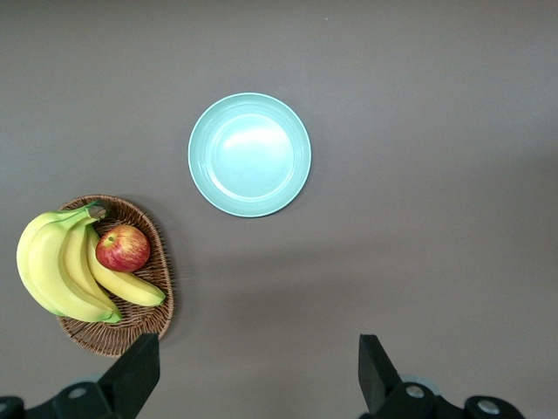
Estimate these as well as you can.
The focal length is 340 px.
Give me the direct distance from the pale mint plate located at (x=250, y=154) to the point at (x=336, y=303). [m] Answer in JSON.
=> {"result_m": 0.296}
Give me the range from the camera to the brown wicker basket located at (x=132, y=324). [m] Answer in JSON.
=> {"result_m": 0.594}
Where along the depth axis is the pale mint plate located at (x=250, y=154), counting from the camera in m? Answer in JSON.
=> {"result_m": 0.562}
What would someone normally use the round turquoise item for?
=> Serving or eating food
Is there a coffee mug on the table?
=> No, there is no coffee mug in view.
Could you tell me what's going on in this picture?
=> A plain gray surface is seen from above, with a wicker basket holding bananas and a red apple on the left. An empty light turquoise plate sits near the upper middle. Two dark gripper fingers poke in from the bottom edge.
